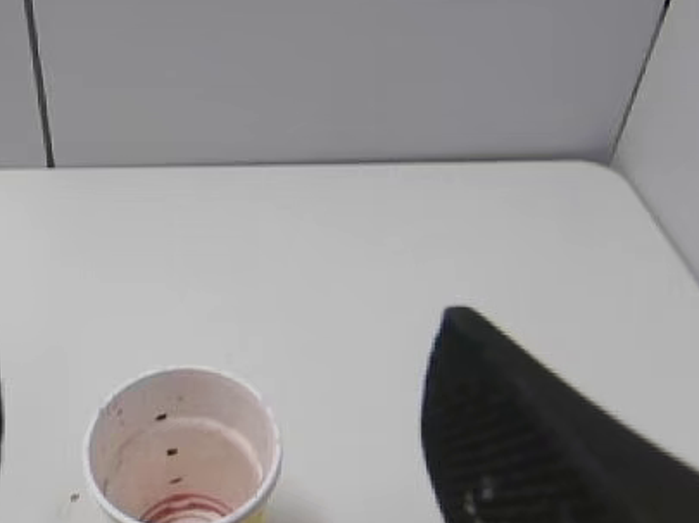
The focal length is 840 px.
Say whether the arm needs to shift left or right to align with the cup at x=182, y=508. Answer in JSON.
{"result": "left"}
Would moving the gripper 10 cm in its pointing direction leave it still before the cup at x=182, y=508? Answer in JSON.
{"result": true}
